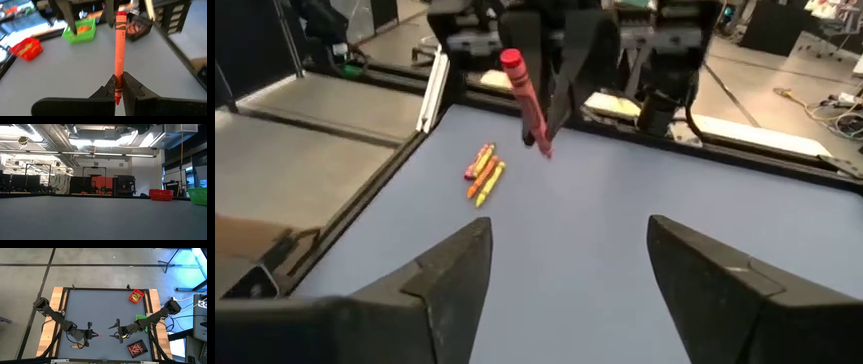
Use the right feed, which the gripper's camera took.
- In the image from the wrist camera, what shift lines the gripper up on the held crayon seen at x=526, y=101 in centimeters?
- left: 1.5 cm, up: 3.8 cm
- How far into the scene is the held crayon seen at x=526, y=101, counting from the camera in centimeters?
- 13.5 cm
- The loose crayons seen at x=486, y=172, left of the hand or right of it?
- left
- What forward distance along the approach axis separates the fingertips from the loose crayons seen at x=486, y=172 in centimeters?
- 31.3 cm
